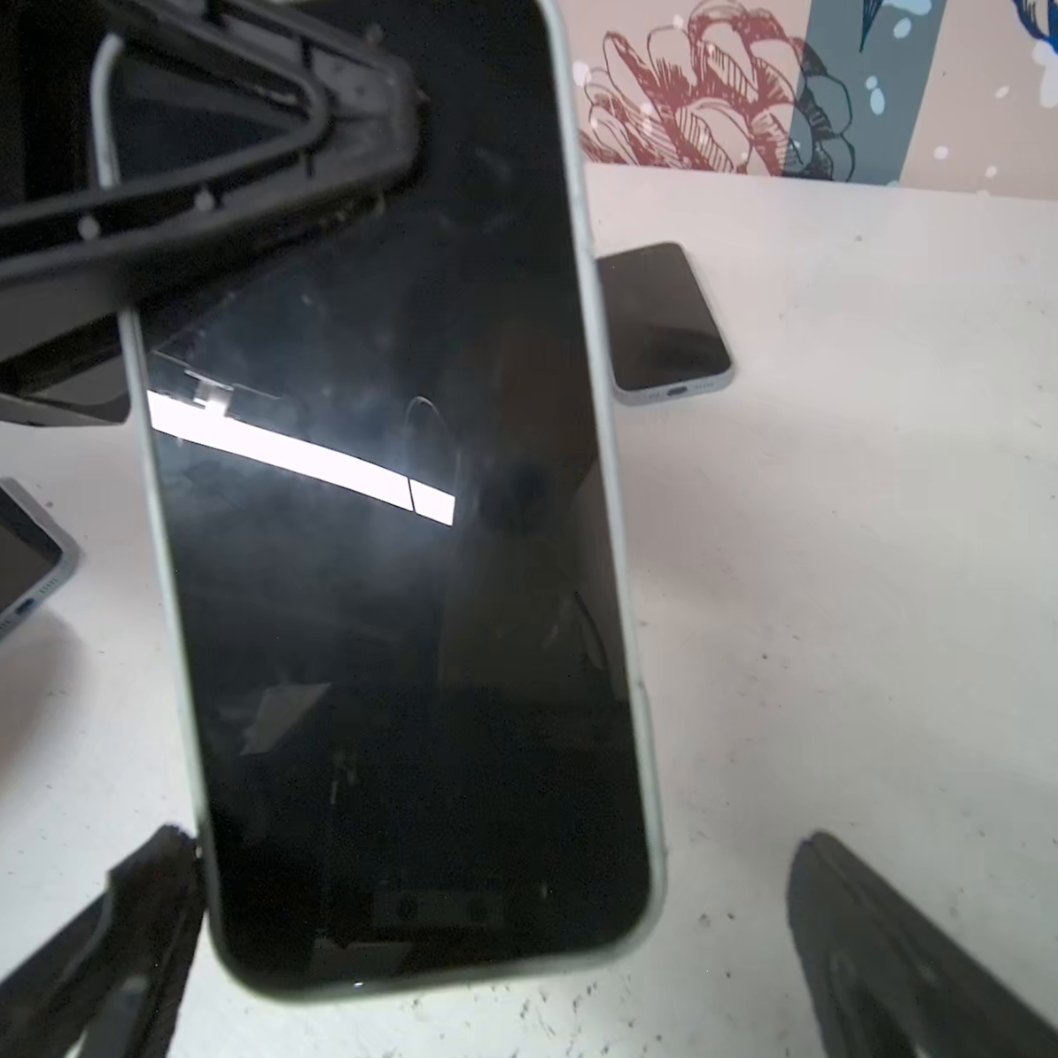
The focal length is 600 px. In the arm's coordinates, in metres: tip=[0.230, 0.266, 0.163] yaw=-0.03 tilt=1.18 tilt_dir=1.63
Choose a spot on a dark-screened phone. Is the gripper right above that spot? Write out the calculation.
Dark-screened phone: pixel (397, 552)
Spot straight below the gripper: (493, 863)
Error right in the image: about -0.009 m
Error up in the image: about 0.035 m
Image right, in the arm's axes = (cos(yaw), sin(yaw)) = (cos(-0.03), sin(-0.03)) = (1.000, -0.030)
Image up, in the arm's axes = (-sin(yaw), cos(yaw)) = (0.030, 1.000)
Move = error right * image right + error up * image up = -0.009 * (1.000, -0.030) + 0.035 * (0.030, 1.000) = (-0.008, 0.035) m
New position = tip + move = (0.230, 0.266) + (-0.008, 0.035) = (0.222, 0.301) m
Distance to move = sqrt((-0.008)^2 + 0.035^2) = 0.036 m
Lined up (within 0.02 m)? 0.036 >= 0.02, so no
